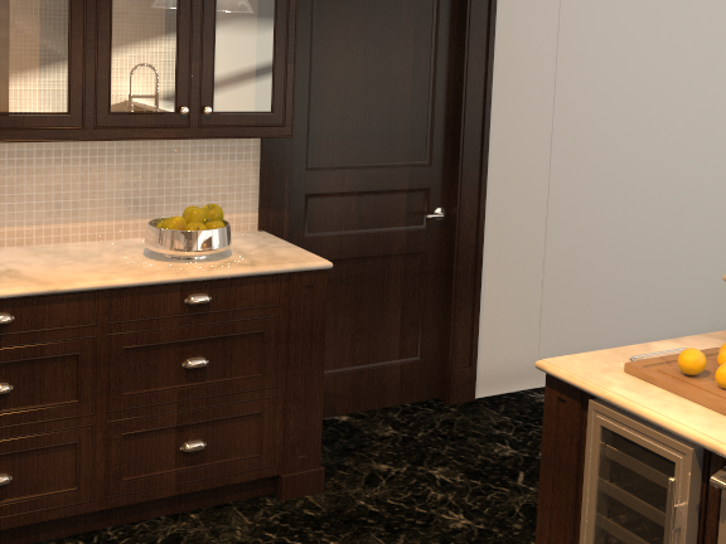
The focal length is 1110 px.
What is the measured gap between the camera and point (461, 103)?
5.11 metres

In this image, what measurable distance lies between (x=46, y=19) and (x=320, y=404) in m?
1.74

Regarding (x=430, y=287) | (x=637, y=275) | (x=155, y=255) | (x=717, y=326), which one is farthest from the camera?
(x=717, y=326)

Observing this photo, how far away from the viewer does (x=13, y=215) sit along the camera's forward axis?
4251mm

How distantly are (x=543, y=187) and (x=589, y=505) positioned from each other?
2.68 metres

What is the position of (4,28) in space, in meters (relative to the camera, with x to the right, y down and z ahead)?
(-1.21, -0.83, 3.80)

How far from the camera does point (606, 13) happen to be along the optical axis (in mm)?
5400

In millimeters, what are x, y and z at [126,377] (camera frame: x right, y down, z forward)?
(-808, 354, 3973)

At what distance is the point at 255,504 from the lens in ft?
14.2

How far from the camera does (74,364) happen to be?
388 centimetres

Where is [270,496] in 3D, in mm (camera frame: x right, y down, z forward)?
(-345, 843, 4391)

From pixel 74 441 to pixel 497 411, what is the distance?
2145mm

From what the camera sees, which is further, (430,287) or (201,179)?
(430,287)

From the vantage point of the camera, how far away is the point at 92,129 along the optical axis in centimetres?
401

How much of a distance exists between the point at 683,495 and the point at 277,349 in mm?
1912

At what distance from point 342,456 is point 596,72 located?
89.0 inches

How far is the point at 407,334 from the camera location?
535cm

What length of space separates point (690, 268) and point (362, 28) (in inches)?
94.9

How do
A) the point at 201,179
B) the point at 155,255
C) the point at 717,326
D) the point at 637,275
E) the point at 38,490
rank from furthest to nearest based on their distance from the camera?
1. the point at 717,326
2. the point at 637,275
3. the point at 201,179
4. the point at 155,255
5. the point at 38,490

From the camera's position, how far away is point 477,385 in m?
5.51

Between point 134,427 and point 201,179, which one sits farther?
point 201,179

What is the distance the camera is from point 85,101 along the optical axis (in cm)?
398

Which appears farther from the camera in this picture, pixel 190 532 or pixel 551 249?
pixel 551 249
